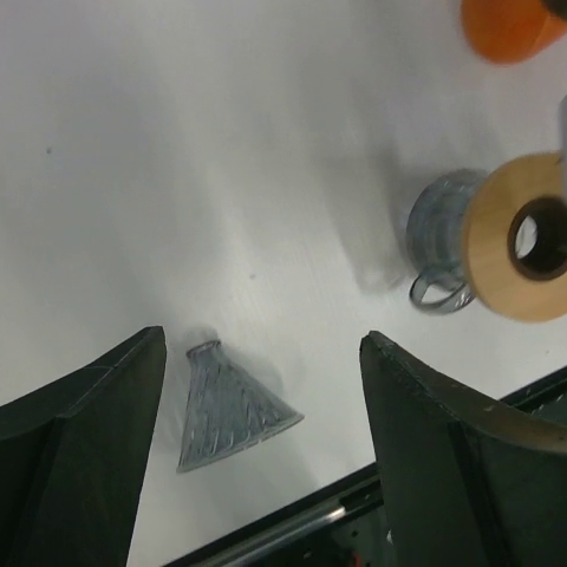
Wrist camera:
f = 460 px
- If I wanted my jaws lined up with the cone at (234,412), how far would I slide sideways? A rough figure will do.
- My estimate is 0.02 metres to the left.
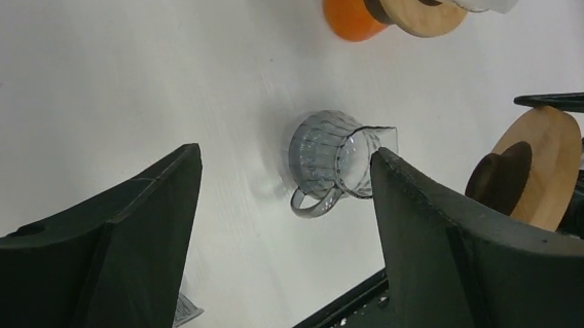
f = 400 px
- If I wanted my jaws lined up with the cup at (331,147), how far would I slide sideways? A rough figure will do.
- My estimate is 0.05 metres to the right.
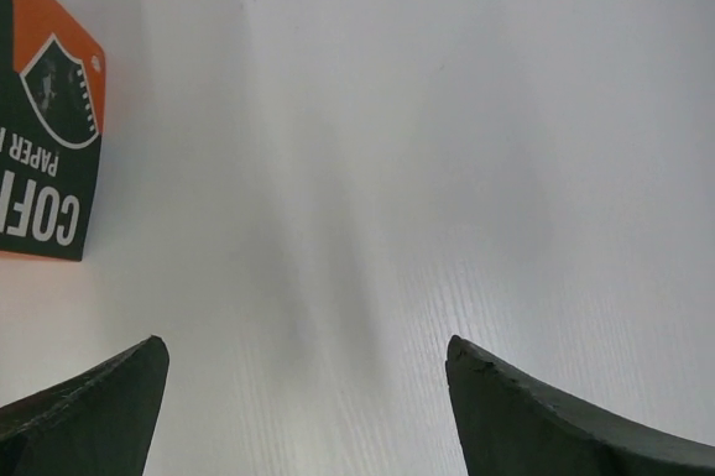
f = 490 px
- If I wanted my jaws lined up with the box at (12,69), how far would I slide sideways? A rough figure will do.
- My estimate is 0.13 metres to the left.
